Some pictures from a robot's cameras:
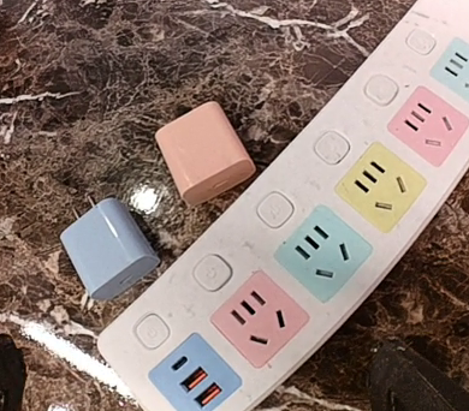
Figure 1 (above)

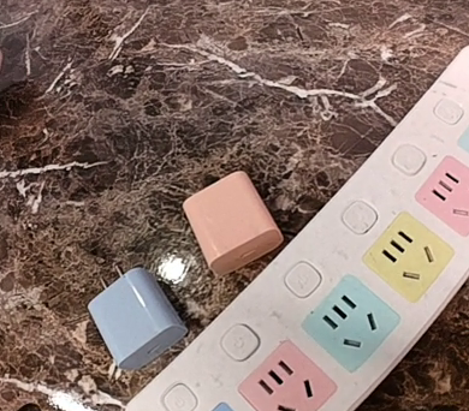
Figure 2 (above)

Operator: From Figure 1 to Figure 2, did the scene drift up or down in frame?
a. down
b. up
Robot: a. down
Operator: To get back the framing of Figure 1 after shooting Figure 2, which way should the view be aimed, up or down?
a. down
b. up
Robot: a. down
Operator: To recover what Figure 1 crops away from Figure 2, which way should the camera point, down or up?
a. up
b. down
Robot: a. up
